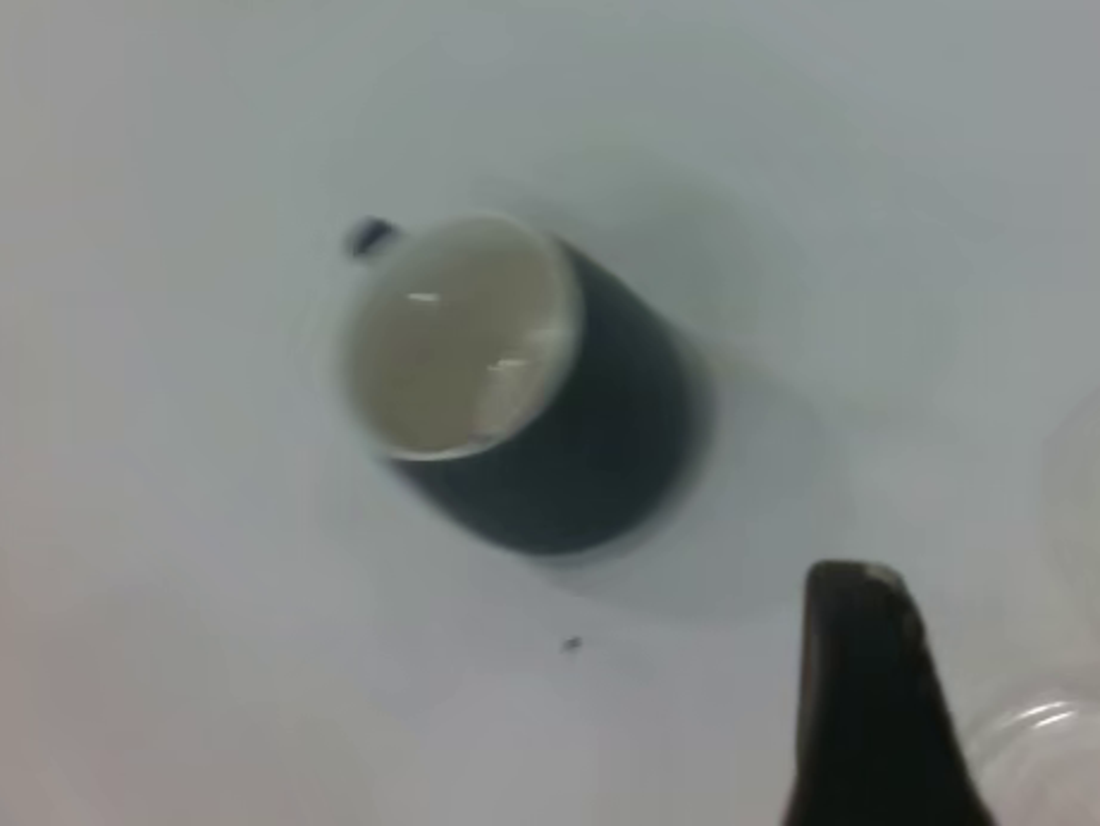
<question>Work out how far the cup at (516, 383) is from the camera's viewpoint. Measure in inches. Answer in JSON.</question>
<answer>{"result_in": 15.5}</answer>
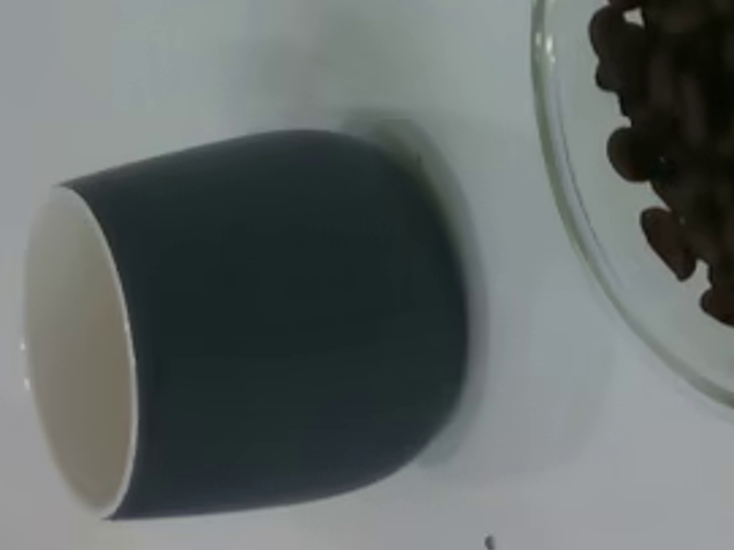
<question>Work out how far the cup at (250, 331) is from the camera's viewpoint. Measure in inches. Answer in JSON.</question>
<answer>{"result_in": 14.5}</answer>
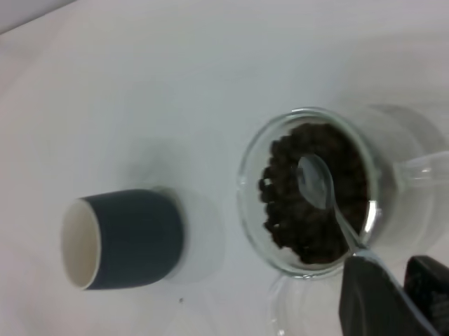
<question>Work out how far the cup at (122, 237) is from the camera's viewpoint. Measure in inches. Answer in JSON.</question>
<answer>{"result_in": 14.3}</answer>
